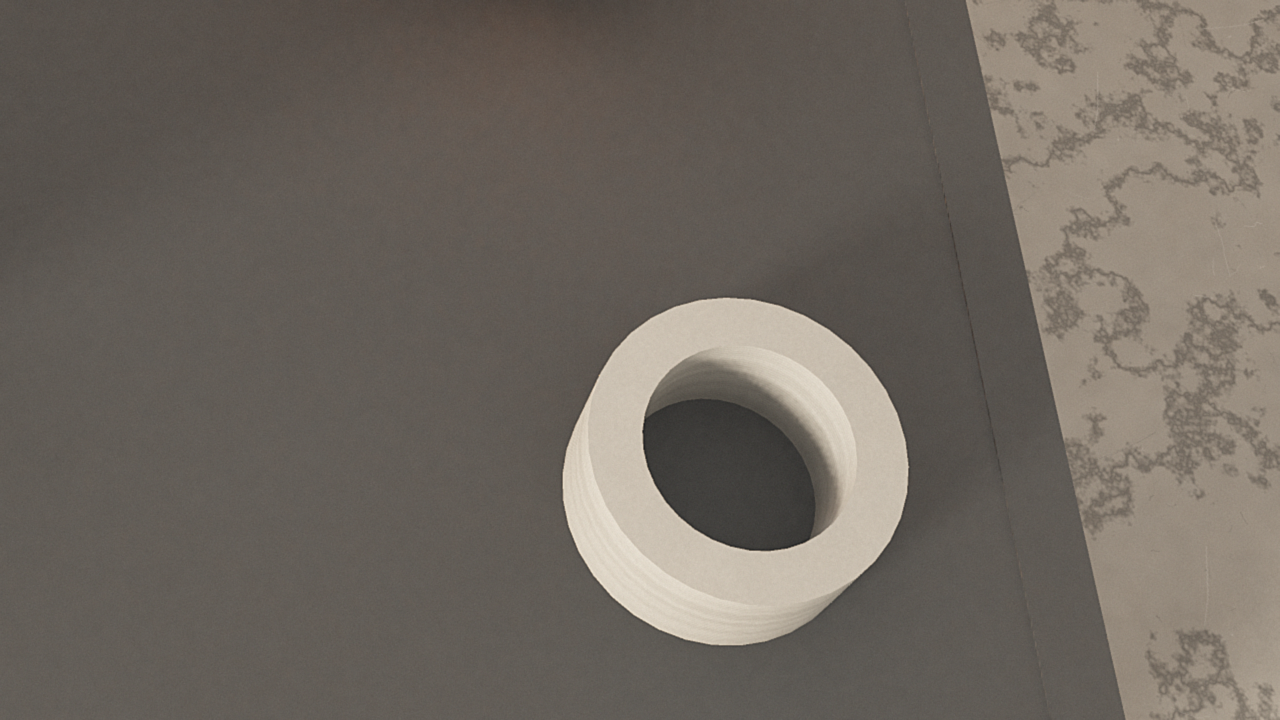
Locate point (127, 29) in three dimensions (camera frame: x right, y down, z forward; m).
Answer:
(-0.082, -0.053, 0.268)

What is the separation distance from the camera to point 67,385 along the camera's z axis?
23.9 centimetres

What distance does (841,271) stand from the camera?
0.278 metres

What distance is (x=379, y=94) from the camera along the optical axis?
27.3 centimetres

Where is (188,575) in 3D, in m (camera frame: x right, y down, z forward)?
(-0.063, 0.030, 0.231)

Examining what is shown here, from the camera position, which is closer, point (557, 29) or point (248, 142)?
point (248, 142)

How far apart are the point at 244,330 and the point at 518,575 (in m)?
0.055

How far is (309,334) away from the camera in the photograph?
0.825ft

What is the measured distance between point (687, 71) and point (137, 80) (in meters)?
0.092

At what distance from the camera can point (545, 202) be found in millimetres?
271

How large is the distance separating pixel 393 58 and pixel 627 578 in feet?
0.324

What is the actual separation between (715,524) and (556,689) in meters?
0.036

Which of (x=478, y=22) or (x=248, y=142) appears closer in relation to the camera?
(x=248, y=142)

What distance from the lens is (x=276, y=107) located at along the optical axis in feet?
0.878

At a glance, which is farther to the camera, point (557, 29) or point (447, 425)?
point (557, 29)

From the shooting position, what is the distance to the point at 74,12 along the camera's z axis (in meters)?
0.267

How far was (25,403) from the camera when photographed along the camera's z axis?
0.237 meters

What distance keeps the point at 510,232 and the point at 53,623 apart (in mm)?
91

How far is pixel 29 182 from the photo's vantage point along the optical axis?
0.827 ft

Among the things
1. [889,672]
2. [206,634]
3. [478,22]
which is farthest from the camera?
[478,22]

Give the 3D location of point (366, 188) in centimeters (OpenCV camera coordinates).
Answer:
(-4.3, -2.7, 26.5)

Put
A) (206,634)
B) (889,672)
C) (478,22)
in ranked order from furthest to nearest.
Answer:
(478,22) → (889,672) → (206,634)

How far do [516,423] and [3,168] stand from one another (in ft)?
0.284
